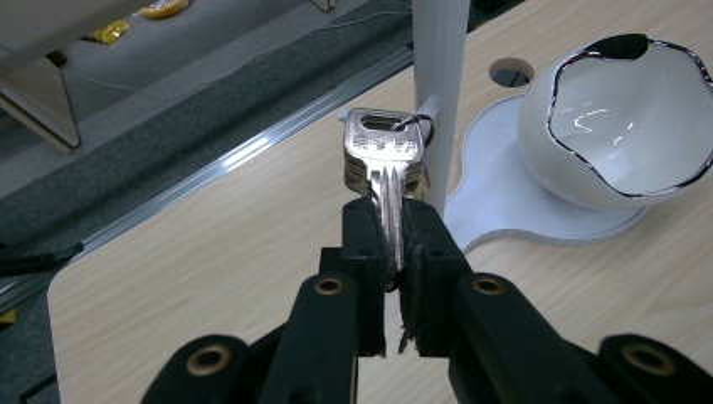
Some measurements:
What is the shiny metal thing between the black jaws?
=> It is a silver key, in a bunch with others.
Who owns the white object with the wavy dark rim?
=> The photo can't tell us that.
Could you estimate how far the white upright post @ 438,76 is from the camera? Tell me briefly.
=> It's 15.4 centimeters away.
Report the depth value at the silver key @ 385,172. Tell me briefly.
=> Somewhere near 12.6 centimeters.
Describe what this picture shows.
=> A black gripper is holding a bunch of silver keys by a hook on a white post, above a light wooden table with a white cup-like object on it.
